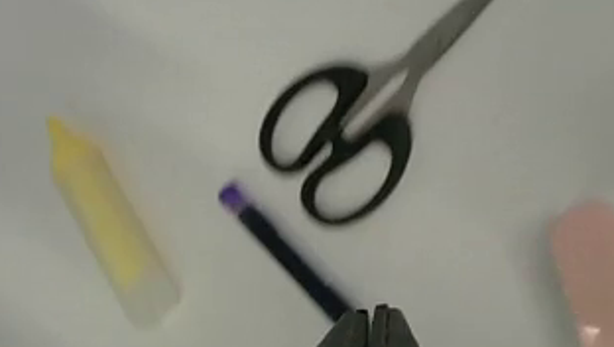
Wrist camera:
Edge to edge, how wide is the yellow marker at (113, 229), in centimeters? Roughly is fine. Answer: 2 centimeters
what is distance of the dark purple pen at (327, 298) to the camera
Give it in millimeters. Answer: 287 millimeters
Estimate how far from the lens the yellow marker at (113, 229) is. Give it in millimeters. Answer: 315 millimeters
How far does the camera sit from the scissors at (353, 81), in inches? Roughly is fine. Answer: 11 inches
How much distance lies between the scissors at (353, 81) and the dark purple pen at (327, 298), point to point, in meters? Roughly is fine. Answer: 0.08 meters
